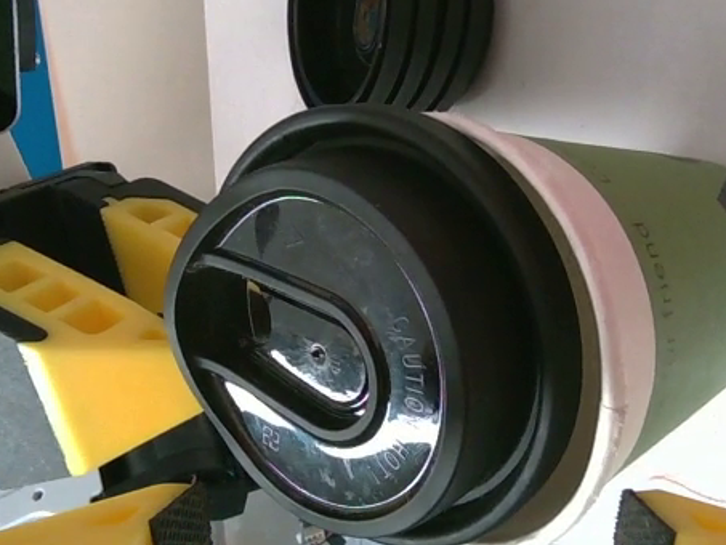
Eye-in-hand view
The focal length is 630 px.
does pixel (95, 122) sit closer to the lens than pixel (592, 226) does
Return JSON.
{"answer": false}

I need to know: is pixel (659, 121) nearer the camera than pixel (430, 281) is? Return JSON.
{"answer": false}

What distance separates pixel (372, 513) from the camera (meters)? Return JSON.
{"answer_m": 0.11}

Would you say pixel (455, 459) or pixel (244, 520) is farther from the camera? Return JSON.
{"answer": "pixel (244, 520)"}

